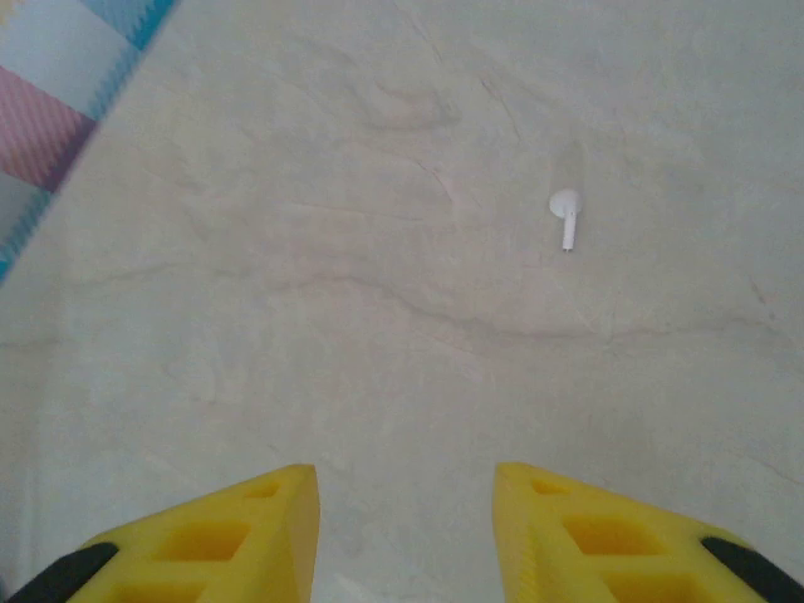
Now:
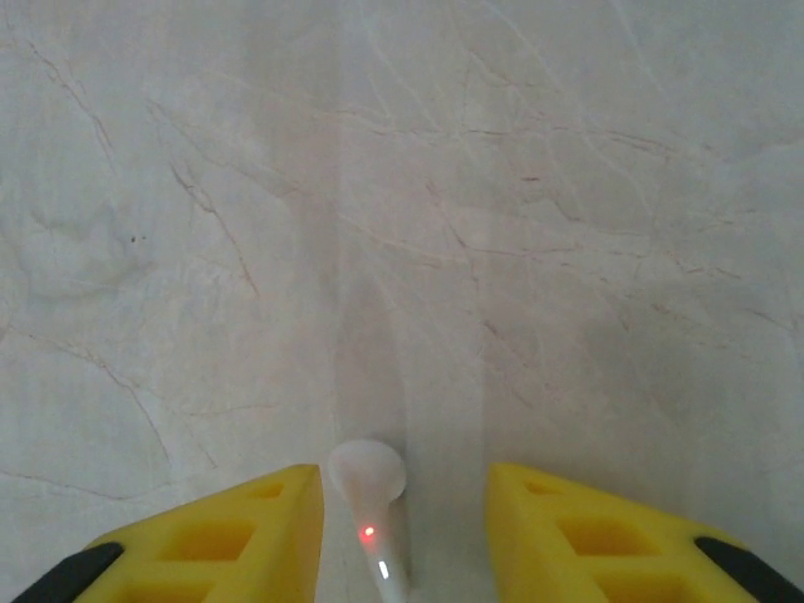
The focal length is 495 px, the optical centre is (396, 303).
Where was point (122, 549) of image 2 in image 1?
on the gripper
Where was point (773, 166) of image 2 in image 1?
[740, 123]
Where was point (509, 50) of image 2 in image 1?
[660, 68]
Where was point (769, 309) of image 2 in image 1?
[727, 165]
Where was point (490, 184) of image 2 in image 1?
[641, 113]
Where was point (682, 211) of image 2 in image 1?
[708, 132]
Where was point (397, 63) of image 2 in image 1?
[612, 61]
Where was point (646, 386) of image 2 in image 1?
[681, 185]
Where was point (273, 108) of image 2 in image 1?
[547, 65]
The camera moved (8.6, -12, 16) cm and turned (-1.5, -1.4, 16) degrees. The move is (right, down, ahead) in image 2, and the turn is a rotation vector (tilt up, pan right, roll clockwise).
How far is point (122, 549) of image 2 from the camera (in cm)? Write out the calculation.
Match in image 1: it moves with the camera, so can't triangulate
Depth ~ 6.2 cm
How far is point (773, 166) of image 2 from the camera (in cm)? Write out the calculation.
Match in image 1: (740, 123)
Lens distortion: small
Without the rotation = (740, 123) rotated by (1.5, 1.4, -16) degrees = (695, 13)
Disparity in y = 13 - 166 = -153 px
Pixels from centre = 13 - 303 = -290 px
Depth = (focal length * move down - pixels from centre * move ahead) / disparity = (495 * (-12) - (-290) * 16) / (-153) = (-5940 - (-4640)) / (-153) = -1300 / (-153) = 8.5 cm
